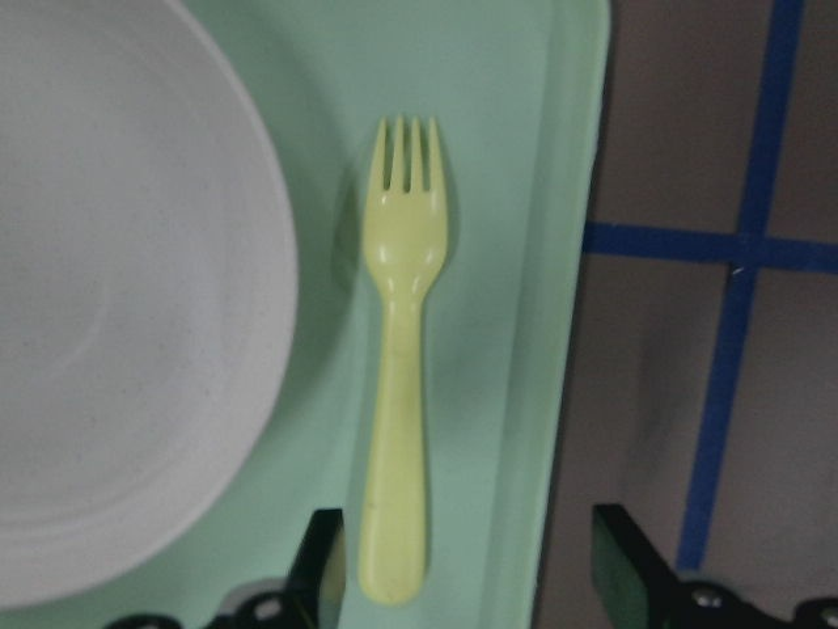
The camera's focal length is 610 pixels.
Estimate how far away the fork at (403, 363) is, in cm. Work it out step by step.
True size ≈ 14.0 cm
Edges: (400, 603), (406, 168)
Apparent size = sqrt((406 - 400)^2 + (603 - 168)^2) = 435 px
Distance = focal length * true size / apparent size = 610 * 14.0 / 435 = 19.6 cm
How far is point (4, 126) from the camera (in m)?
0.181
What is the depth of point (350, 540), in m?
0.203
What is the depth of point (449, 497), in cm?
20.2
